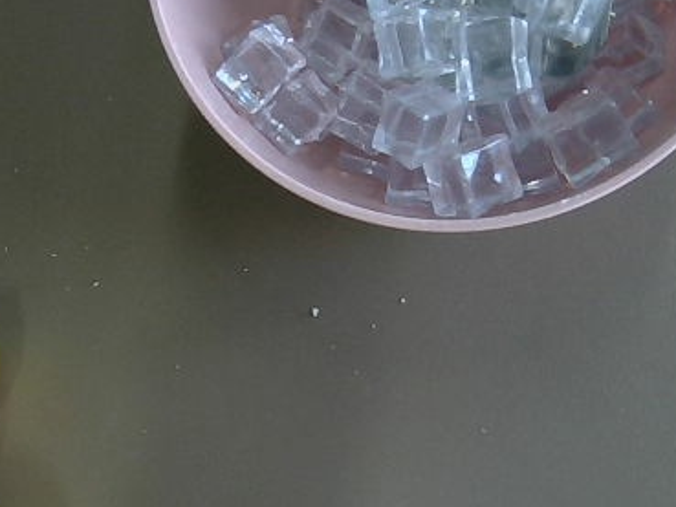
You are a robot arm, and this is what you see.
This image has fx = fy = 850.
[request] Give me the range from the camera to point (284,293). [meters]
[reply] About 0.36 m.
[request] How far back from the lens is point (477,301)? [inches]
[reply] I'd estimate 14 in.
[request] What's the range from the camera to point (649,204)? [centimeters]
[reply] Point (649,204) sits about 35 cm away.
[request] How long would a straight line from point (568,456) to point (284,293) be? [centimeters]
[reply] Straight line: 13 cm.
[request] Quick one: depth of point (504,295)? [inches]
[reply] Estimated at 14 in.
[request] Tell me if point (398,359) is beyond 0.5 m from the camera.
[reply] No
